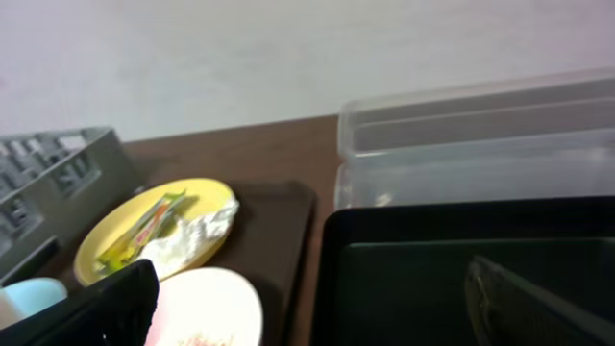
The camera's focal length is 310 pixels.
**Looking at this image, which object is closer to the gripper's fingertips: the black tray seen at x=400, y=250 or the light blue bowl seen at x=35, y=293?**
The black tray.

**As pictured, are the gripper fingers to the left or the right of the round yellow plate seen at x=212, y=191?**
Right.

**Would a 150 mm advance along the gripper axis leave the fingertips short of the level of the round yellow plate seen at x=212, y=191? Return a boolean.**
True

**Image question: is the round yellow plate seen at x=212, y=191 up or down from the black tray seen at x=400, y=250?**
Up.

